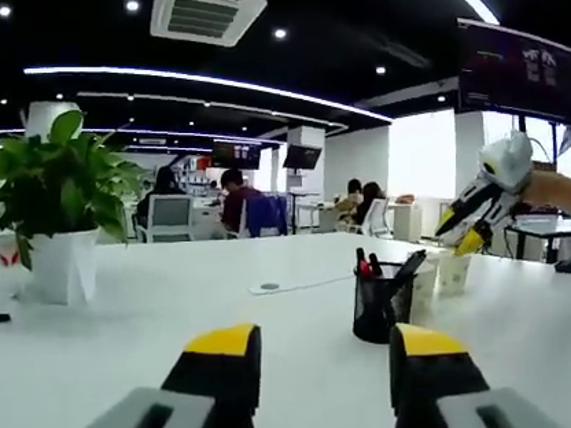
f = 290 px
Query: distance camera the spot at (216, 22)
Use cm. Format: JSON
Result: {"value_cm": 220.0}
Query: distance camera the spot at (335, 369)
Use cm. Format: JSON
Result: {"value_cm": 29.9}
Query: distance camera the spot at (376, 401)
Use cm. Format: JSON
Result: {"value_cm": 23.3}
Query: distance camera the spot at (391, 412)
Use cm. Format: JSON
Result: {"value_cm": 21.3}
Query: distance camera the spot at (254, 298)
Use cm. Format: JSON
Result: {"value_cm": 53.3}
